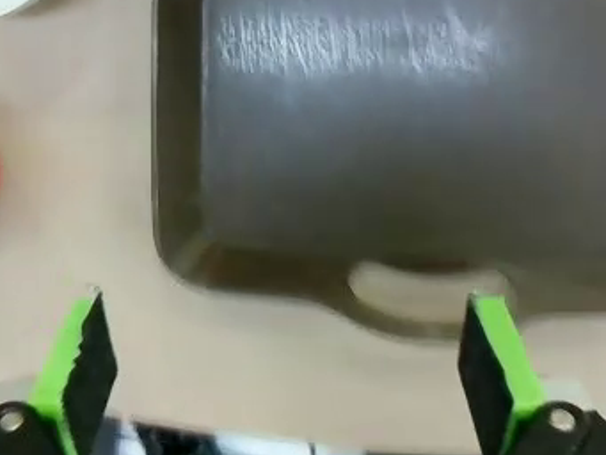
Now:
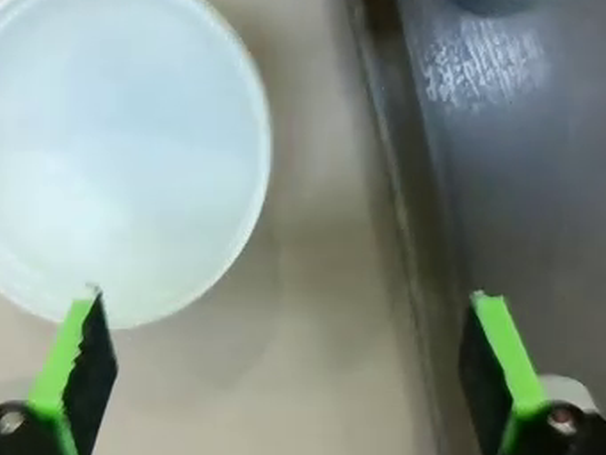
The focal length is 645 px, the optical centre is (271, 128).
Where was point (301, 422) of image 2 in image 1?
[81, 151]
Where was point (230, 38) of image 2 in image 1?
out of view
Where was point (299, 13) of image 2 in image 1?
out of view
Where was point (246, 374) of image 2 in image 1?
[55, 103]
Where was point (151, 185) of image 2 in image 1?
out of view
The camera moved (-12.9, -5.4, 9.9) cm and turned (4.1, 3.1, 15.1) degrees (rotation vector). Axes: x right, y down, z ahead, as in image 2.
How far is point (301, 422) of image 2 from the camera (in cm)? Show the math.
Same point in image 1: (81, 151)
Lens distortion: too large to triangulate
Estimated depth ≈ 24.8 cm
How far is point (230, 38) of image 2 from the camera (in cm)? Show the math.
Same point in image 1: out of view, so can't triangulate
Estimated depth ≈ 19.0 cm
